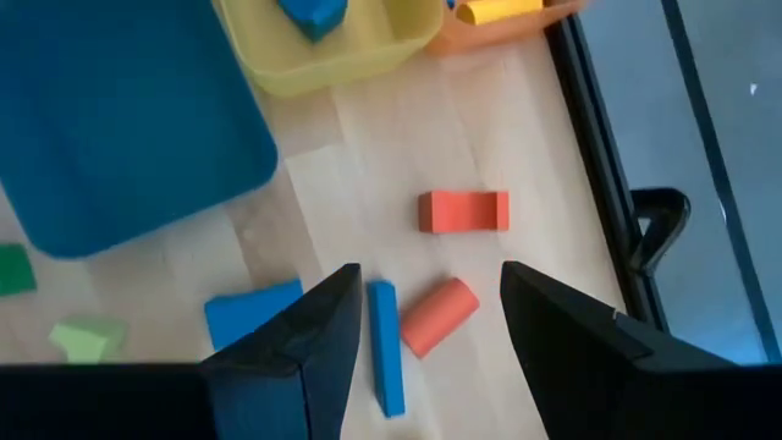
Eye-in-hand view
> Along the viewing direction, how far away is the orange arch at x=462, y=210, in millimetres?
301
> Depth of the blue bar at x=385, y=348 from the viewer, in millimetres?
271
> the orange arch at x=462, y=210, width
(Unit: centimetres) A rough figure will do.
3
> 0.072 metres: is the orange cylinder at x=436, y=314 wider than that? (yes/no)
No
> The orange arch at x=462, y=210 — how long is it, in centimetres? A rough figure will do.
7
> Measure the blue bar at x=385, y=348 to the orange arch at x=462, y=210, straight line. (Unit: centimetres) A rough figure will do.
11
